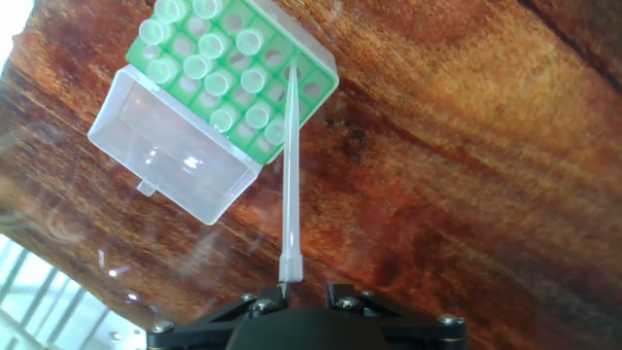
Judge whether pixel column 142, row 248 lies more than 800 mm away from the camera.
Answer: no
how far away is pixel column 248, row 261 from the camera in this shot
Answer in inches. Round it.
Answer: About 20 in.
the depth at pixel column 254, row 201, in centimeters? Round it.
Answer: The camera is 48 cm from pixel column 254, row 201.
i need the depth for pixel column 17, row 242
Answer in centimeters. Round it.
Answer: It's 52 cm away.
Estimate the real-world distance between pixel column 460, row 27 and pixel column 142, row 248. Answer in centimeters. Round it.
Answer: The distance is about 41 cm.
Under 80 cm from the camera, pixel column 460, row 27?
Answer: yes
